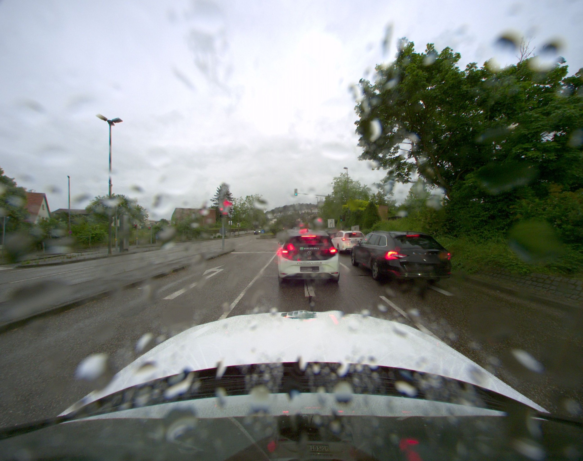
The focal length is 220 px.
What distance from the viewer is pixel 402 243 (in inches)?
221

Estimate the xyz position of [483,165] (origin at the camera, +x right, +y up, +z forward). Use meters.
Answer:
(8.78, 2.92, 10.20)

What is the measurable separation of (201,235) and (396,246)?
139 ft

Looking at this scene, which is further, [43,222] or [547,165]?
[43,222]

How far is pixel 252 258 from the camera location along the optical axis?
11.8m

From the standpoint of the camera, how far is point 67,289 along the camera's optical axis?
214 inches

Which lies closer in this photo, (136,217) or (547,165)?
(547,165)

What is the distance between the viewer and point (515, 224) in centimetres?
746

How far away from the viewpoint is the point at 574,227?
599 centimetres

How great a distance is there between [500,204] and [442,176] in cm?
314

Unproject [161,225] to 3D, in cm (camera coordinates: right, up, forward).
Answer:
(-2366, 68, 3848)

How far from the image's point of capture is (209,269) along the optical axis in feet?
28.5

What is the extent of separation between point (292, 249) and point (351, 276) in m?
1.77

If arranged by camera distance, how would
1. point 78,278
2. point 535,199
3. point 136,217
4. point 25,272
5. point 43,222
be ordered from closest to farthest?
point 535,199
point 78,278
point 25,272
point 43,222
point 136,217

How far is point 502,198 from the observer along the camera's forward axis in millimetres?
8126

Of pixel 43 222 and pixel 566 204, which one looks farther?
pixel 43 222

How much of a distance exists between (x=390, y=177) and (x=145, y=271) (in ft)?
49.3

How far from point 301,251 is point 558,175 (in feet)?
29.7

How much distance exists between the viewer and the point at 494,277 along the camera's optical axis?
6.23 m

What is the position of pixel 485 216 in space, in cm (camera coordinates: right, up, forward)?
(721, 48, 828)

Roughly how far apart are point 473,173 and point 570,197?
116 inches

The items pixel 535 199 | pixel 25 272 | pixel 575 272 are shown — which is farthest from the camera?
pixel 25 272

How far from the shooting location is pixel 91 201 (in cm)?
6581
